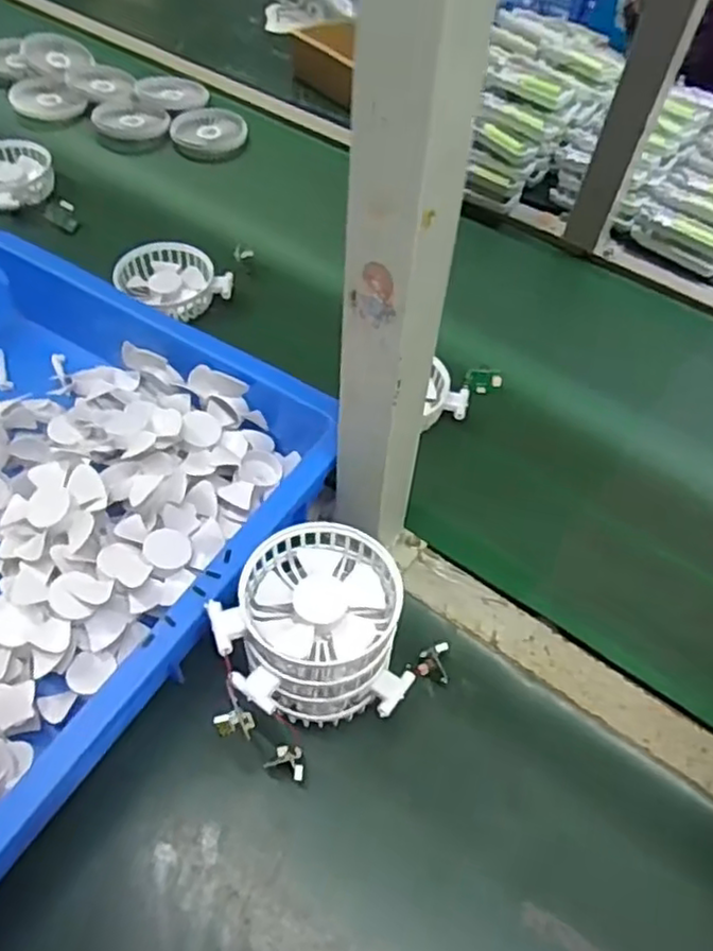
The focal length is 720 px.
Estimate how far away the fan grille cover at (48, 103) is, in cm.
88.6
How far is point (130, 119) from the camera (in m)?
0.860
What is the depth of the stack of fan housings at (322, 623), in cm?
44.3
